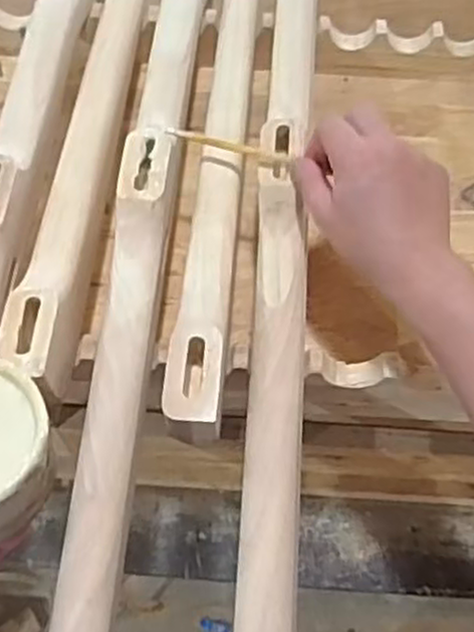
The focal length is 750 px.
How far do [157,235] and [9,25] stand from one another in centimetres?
30.3

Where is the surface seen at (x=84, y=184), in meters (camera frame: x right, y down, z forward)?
(-0.107, -0.093, 0.533)

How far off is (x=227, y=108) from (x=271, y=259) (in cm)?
14.0

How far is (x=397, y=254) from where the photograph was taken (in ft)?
1.405

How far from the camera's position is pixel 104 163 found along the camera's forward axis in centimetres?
55.0

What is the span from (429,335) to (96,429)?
0.202 meters

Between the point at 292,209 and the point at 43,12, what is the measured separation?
10.81 inches

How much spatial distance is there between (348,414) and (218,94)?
10.29 inches

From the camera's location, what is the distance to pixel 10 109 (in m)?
0.560

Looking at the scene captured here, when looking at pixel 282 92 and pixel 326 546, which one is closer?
pixel 282 92

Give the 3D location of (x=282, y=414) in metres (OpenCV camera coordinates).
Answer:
(0.027, 0.059, 0.445)

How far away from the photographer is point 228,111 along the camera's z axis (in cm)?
56.4

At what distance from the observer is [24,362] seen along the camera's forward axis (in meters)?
0.441

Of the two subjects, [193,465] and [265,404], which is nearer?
[265,404]

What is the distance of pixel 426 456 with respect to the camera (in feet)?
2.035

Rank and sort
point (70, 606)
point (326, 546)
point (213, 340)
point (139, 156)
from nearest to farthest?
point (70, 606), point (213, 340), point (139, 156), point (326, 546)

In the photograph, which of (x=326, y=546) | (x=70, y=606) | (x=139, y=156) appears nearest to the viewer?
(x=70, y=606)

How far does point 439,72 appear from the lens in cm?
66.5

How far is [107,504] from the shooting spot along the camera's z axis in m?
0.429

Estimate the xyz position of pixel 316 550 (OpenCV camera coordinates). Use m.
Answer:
(0.072, 0.209, 0.667)

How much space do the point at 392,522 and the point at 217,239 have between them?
13.32 inches

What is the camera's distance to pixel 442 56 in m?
0.657

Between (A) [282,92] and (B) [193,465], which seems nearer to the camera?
(A) [282,92]
